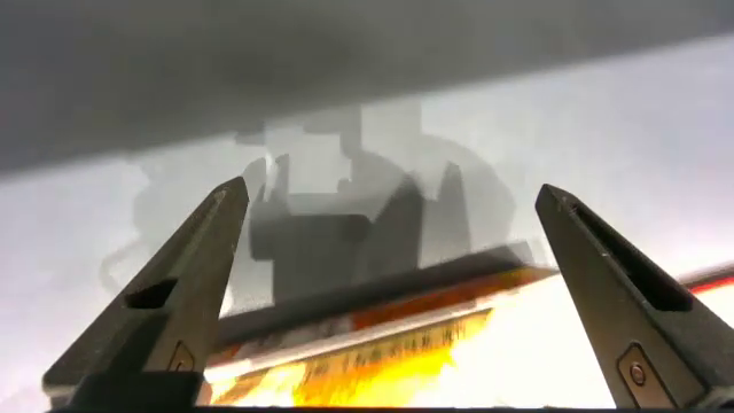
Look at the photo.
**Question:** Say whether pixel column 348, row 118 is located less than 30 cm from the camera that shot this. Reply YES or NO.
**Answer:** YES

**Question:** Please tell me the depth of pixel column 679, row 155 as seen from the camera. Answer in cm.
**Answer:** 21.9 cm

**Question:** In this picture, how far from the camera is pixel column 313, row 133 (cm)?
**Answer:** 20.5 cm

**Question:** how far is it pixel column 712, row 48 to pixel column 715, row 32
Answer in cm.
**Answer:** 1.2 cm

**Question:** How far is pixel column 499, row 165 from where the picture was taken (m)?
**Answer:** 0.209 m

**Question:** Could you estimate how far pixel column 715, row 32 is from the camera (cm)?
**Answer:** 23.7 cm

